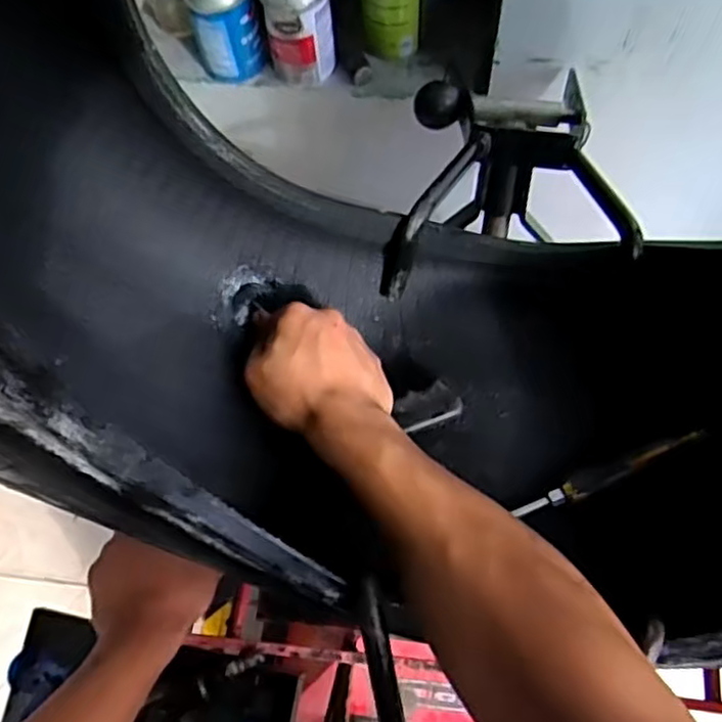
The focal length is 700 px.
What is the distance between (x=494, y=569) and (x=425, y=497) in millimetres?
55

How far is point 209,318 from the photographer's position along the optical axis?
493 mm

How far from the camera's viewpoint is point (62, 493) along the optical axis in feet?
1.04

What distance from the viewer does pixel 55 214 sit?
404mm

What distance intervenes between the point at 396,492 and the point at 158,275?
0.709ft

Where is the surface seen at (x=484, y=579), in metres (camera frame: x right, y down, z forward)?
(0.059, 0.105, 0.335)

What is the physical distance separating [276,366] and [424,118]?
11.11 inches

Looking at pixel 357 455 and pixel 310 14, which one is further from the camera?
pixel 310 14

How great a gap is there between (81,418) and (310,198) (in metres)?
0.22

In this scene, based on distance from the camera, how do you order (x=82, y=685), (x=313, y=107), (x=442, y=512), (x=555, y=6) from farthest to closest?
1. (x=313, y=107)
2. (x=555, y=6)
3. (x=82, y=685)
4. (x=442, y=512)

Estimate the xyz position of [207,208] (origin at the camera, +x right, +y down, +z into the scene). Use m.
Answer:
(-0.102, -0.101, 0.462)

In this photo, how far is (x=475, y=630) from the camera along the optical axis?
331 mm

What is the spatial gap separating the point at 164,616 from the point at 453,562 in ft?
0.72

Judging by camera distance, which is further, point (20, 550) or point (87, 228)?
point (20, 550)

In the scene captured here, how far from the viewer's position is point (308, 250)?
507mm

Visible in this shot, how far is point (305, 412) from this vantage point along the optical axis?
43.2 cm

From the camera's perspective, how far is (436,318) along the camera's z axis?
1.747 ft

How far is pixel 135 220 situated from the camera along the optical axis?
43.9cm

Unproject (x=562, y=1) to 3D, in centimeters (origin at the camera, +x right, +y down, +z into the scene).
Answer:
(16.9, -30.1, 58.5)

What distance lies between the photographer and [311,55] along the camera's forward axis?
674 mm

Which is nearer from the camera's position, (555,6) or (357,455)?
(357,455)

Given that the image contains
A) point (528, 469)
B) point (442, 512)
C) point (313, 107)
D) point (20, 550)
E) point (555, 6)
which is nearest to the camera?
point (442, 512)

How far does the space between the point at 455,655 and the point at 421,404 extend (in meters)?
0.18
